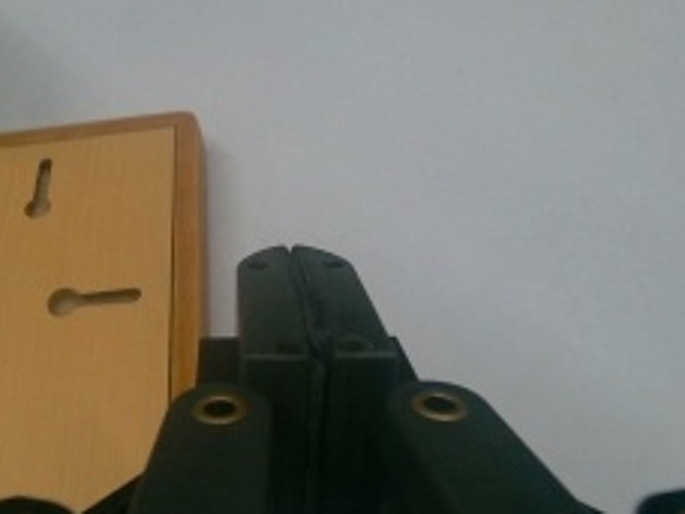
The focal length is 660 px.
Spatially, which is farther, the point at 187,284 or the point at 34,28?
the point at 34,28

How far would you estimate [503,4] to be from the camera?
32.5cm

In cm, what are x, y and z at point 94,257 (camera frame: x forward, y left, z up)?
(21.0, 8.3, 0.0)

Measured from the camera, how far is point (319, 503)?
0.259ft

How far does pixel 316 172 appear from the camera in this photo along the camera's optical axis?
0.260m

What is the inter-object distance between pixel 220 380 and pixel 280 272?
0.079ft

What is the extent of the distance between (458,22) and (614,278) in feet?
0.485

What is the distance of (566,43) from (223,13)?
161 millimetres

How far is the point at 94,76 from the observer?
0.295 metres

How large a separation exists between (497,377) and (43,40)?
267mm

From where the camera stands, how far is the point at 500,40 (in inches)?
12.15

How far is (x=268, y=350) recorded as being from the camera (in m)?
0.076

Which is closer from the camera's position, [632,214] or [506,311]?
[506,311]

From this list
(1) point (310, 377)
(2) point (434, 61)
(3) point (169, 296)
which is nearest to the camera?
(1) point (310, 377)

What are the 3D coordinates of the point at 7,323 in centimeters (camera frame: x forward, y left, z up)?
(19.4, 10.7, -2.1)

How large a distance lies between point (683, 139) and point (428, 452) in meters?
0.248

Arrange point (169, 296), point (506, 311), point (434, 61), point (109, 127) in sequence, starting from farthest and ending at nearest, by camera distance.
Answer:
point (434, 61) > point (109, 127) > point (506, 311) > point (169, 296)

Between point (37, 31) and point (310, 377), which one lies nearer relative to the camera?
point (310, 377)

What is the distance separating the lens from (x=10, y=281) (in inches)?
8.04

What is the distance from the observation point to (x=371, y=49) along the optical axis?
12.04 inches

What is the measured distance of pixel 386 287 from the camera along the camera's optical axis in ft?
0.753

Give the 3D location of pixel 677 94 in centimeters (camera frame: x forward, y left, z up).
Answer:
(28.7, -13.3, 6.6)

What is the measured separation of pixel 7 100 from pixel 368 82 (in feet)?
0.550
